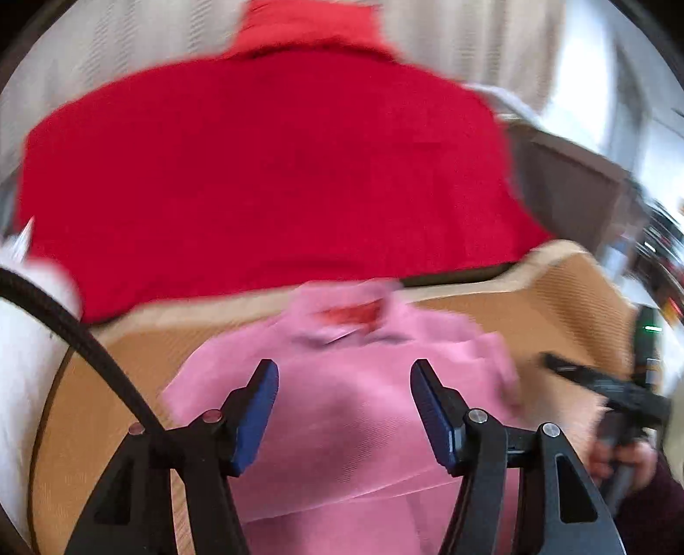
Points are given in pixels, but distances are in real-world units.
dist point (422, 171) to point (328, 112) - 226 mm
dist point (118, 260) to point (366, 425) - 473 mm
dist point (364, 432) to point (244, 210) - 384 mm
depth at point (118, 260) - 348 mm
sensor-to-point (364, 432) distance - 207 mm
